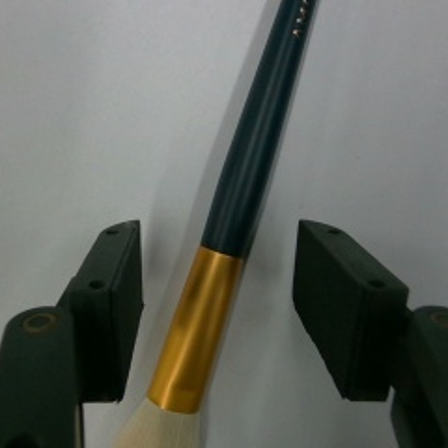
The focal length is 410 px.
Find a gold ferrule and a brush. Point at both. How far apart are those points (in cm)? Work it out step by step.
Gold ferrule: pixel (183, 368), depth ≈ 10.9 cm
Brush: pixel (163, 426), depth ≈ 11.1 cm
Difference in the image plane ≈ 1.8 cm
Depth difference = 11.1 - 10.9 = 0.2 cm
Distance = √(difference in the image plane² + depth difference²) = √(1.8² + 0.2²) = 1.8 cm
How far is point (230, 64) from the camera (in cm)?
11.4
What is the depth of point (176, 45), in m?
0.11
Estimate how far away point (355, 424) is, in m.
0.12
